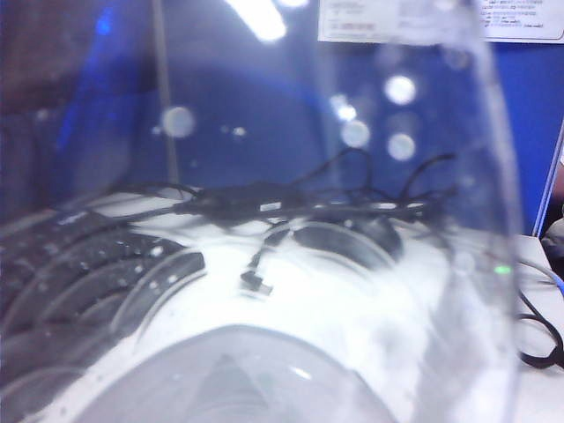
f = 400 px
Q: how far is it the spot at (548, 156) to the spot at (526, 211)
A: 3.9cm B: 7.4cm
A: B
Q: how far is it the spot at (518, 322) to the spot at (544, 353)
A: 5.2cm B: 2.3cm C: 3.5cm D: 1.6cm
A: C
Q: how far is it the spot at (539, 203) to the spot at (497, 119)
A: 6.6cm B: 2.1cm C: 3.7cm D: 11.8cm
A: D
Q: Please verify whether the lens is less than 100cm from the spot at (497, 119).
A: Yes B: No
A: A
